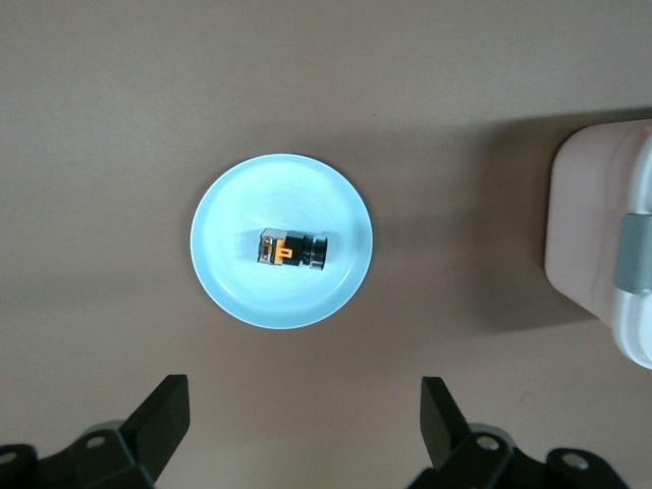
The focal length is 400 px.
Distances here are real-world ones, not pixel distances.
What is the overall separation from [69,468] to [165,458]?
0.125 feet

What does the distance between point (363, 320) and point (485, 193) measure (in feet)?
0.658

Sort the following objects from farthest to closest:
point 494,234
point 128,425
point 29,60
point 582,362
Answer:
point 582,362 → point 494,234 → point 29,60 → point 128,425

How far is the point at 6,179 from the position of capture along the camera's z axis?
369 mm

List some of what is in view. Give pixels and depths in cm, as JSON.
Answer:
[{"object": "white lidded box", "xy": [610, 265], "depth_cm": 34.7}]

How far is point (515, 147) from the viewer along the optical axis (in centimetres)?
43.2

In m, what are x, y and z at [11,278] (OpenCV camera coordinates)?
(-0.319, 0.030, 0.394)

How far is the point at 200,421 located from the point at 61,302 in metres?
0.205

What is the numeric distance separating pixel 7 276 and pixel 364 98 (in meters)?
0.400

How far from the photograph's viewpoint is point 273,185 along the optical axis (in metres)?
0.403

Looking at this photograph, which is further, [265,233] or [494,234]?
[494,234]

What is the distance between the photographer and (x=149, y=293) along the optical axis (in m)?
0.419

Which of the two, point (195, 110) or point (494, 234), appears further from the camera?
point (494, 234)

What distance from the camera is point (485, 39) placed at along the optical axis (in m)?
0.396

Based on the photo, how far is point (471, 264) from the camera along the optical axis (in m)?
0.464

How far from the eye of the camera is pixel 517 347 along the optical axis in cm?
50.6

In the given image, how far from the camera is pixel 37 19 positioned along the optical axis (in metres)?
0.339

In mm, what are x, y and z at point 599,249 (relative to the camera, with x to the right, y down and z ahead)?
(251, 0, 363)
